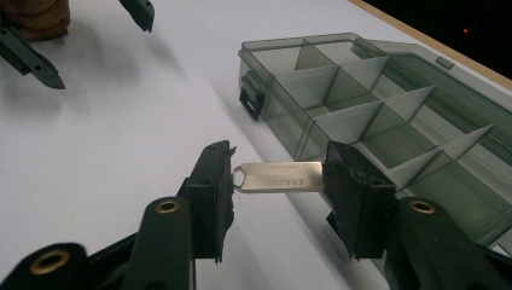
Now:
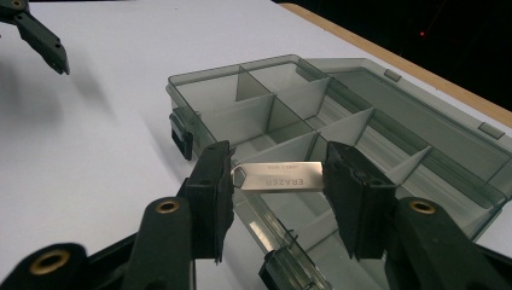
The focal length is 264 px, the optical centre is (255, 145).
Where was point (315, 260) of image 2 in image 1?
hidden
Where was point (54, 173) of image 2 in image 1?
[140, 119]
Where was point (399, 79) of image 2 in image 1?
[451, 67]
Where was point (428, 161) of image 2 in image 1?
[486, 140]
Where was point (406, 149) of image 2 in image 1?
[462, 127]
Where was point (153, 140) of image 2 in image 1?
[221, 101]
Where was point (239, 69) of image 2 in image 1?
[304, 42]
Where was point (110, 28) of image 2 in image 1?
out of view
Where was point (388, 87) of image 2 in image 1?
[439, 74]
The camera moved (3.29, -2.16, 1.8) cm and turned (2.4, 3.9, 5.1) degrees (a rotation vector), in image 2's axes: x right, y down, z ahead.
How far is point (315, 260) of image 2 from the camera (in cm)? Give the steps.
Same point in image 1: hidden, so can't triangulate
Depth by eye ~ 15.3 cm
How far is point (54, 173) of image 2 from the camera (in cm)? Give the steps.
Same point in image 1: (140, 119)
Lens distortion: small
Without the rotation = (140, 119) rotated by (-2.4, -3.9, -5.1) degrees = (117, 141)
Shift in x = 117 - 54 = 63 px
Pixels from centre = 117 - 255 = -138 px
Depth = (focal length * move right - pixels from centre * move ahead) / shift = (264 * 3.29 - (-138) * 1.8) / 63 = (868.56 - (-248.4)) / 63 = 1116.96 / 63 = 17.7 cm
